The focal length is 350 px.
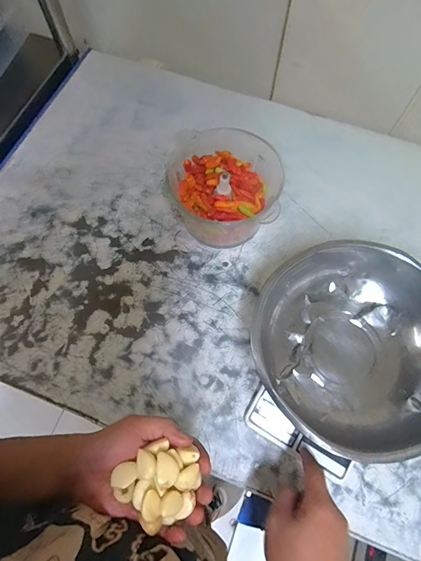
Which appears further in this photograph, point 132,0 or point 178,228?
point 132,0

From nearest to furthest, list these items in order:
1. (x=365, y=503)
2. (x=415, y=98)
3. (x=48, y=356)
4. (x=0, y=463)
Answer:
1. (x=0, y=463)
2. (x=365, y=503)
3. (x=48, y=356)
4. (x=415, y=98)

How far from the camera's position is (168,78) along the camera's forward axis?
0.729 meters

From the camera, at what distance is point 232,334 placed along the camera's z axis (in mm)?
544

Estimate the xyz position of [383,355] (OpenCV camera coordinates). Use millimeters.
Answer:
(241, 105, 490)

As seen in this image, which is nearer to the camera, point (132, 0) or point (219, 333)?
point (219, 333)

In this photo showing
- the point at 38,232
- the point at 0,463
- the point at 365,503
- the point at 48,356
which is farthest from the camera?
the point at 38,232

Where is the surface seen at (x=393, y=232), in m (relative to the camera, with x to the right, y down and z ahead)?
(0.317, -0.083, 0.608)

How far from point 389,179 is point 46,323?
64.4 centimetres

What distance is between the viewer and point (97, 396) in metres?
0.512

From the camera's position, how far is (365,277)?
0.499m

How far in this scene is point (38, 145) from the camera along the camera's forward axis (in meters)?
0.663

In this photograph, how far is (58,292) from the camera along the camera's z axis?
0.565 meters

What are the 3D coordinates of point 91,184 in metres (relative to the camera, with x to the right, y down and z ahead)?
(-0.216, -0.174, 0.638)

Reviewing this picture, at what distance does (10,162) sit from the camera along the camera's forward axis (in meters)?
0.652

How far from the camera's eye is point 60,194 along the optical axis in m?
0.629

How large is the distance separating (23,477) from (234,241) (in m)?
0.413

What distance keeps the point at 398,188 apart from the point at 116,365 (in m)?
0.575

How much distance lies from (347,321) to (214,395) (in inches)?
8.75

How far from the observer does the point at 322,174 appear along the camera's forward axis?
0.654 meters

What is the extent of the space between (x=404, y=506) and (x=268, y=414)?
20.8cm

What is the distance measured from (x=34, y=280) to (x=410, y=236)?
63.8 centimetres

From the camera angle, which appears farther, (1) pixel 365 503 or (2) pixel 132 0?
(2) pixel 132 0
